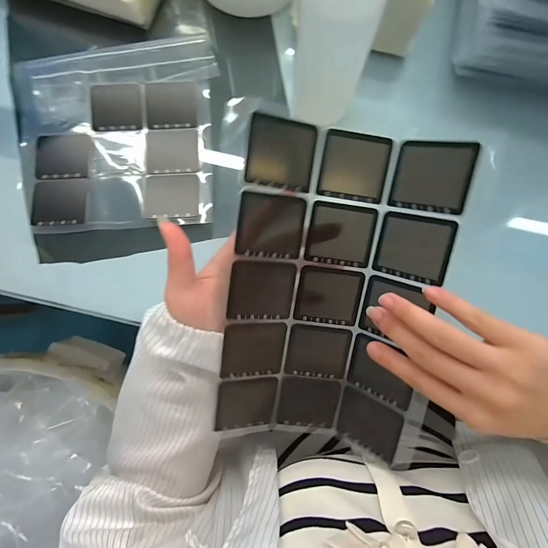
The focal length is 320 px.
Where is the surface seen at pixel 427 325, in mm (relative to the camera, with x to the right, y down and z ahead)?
(104, 35, 217)

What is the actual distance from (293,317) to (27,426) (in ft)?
1.729

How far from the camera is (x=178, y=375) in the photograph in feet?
0.867

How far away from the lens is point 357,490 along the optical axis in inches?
10.09

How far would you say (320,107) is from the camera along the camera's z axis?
13.08 inches

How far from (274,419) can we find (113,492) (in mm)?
160

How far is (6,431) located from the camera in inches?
20.01

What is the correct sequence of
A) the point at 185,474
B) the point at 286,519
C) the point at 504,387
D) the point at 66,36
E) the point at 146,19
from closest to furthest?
the point at 504,387 < the point at 286,519 < the point at 185,474 < the point at 146,19 < the point at 66,36

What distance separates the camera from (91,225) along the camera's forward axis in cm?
33.6

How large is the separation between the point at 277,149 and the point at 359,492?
273 mm

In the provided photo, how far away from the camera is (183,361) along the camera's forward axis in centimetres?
25.1

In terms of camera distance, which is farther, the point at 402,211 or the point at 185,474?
the point at 185,474

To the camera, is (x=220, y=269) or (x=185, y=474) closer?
(x=220, y=269)

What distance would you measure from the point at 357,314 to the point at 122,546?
0.270 metres

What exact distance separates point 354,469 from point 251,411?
10.3 cm

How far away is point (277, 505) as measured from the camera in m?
0.245

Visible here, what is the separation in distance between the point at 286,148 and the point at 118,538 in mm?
343

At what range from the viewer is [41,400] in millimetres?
541

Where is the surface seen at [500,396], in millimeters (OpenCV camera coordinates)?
(136, 74, 191)

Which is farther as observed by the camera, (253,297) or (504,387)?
(253,297)

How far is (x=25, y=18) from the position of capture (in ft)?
1.327

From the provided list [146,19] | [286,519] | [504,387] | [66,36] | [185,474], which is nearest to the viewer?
[504,387]

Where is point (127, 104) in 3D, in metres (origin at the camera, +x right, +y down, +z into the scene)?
(-0.160, -0.186, 0.350)
